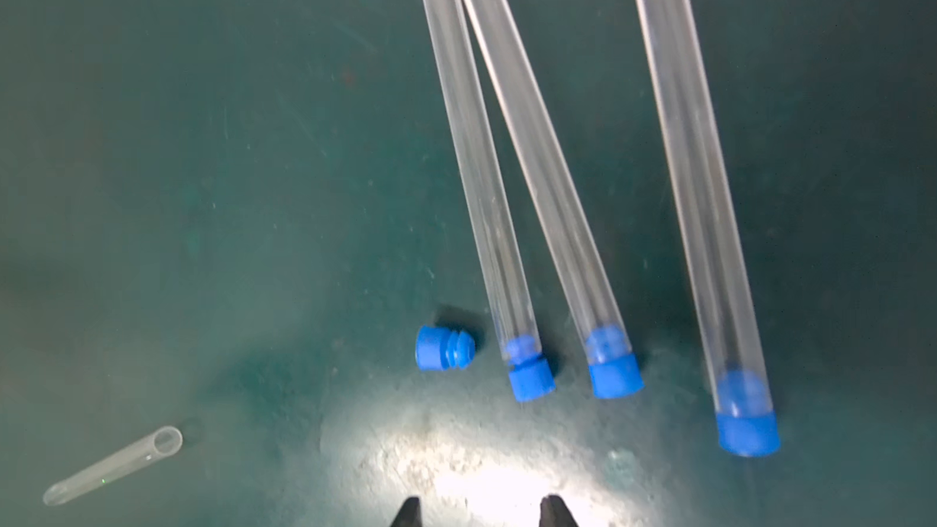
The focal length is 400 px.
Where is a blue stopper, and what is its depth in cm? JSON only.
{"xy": [445, 350], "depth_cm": 15.5}
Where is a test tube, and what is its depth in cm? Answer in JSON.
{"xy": [729, 327], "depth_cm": 12.8}
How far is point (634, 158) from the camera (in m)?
0.14
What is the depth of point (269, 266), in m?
0.20
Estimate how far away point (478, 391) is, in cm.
16.3
